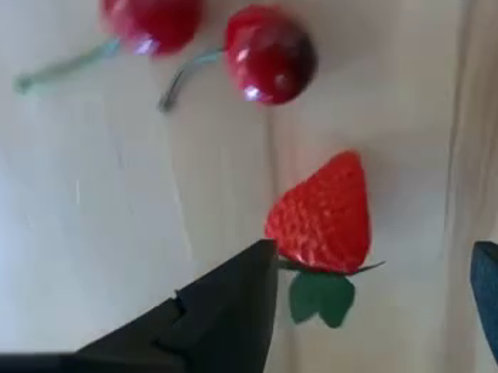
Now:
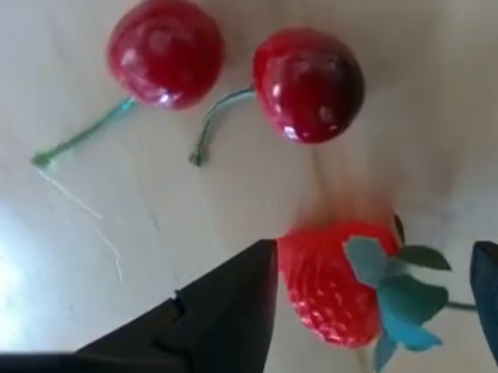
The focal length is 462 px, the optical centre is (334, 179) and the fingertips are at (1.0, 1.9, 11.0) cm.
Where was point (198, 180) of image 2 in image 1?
[164, 124]
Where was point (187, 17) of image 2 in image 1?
out of view
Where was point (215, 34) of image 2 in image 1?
out of view
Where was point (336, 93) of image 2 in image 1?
[292, 66]
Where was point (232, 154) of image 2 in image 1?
[198, 104]
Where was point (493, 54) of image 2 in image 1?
[429, 52]
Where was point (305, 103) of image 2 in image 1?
[265, 71]
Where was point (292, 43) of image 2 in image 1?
[260, 18]
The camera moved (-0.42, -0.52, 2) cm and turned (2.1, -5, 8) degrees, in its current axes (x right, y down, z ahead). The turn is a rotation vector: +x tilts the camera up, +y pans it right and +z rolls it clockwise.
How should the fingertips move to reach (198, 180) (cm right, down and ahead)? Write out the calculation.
Match in image 1: (164, 124)
Lens distortion: small
Without the rotation = (164, 124) rotated by (-2.1, 5, -8) degrees = (204, 163)
Parallax in y = 163 - 180 = -17 px
Pixels from centre = 163 - 179 = -16 px
Depth = (focal length * move down - pixels from centre * move ahead) / parallax = (462 * (-0.52) - (-16) * 2) / (-17) = (-240.24 - (-32)) / (-17) = -208.24 / (-17) = 12.2 cm
Right of the camera = (x - centre x) * depth / focal length = (198 - 334) * 12.2 / 462 = -3.6 cm
Down from the camera = (y - centre y) * depth / focal length = (180 - 179) * 12.2 / 462 = 0.0 cm
From the fingertips = (right, down, depth) - fingertips = (-3.6, 0.0, 12.2) - (1.0, 1.9, 11.0) = (-4.6, -1.9, 1.2) cm
Would closing now pinch that exact spot? no
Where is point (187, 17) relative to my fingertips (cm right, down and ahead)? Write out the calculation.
Match in image 1: out of view, so can't triangulate
Depth: about 9.0 cm
Right of the camera = (x - centre x) * depth / focal length = (187 - 334) * 9.0 / 462 = -2.9 cm
Down from the camera = (y - centre y) * depth / focal length = (17 - 179) * 9.0 / 462 = -3.2 cm
From the fingertips = (right, down, depth) - fingertips = (-2.9, -3.2, 9.0) - (1.0, 1.9, 11.0) = (-3.9, -5.1, -2.0) cm
Would closing now pinch that exact spot? no
